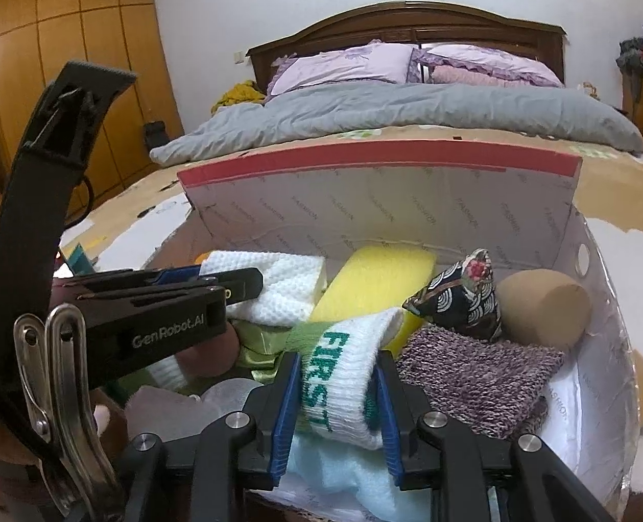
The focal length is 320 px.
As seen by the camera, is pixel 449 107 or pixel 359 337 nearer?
pixel 359 337

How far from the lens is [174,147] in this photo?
105.5 centimetres

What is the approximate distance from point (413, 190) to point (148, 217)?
527 mm

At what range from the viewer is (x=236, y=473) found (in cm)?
5.8

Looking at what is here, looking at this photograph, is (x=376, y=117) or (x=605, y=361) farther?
(x=376, y=117)

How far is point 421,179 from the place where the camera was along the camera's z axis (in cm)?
16.5

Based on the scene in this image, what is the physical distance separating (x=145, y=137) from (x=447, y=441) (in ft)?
8.739

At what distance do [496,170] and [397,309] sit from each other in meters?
0.092

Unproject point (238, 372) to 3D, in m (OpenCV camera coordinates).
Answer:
(-0.048, 0.063, 0.166)

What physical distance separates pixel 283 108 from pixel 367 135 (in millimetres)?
448

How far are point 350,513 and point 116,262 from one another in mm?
428

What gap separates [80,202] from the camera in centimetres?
165.6

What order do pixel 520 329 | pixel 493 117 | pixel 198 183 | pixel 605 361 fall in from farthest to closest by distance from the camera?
pixel 493 117 → pixel 198 183 → pixel 520 329 → pixel 605 361

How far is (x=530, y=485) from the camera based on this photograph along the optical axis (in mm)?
44

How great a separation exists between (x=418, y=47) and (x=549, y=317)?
78.23 inches

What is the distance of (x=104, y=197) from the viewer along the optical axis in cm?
185.3

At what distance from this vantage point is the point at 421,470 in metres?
0.059

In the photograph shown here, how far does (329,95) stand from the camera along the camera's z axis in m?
0.983

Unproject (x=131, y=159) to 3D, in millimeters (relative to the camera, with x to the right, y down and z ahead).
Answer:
(-1475, -796, 2018)

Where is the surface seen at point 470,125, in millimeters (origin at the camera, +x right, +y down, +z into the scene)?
(363, -344, 666)

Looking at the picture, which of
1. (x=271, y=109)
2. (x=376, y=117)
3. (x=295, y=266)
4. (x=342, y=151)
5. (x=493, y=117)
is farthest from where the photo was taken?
(x=271, y=109)

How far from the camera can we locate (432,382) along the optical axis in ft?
0.325

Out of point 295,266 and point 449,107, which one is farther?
point 449,107
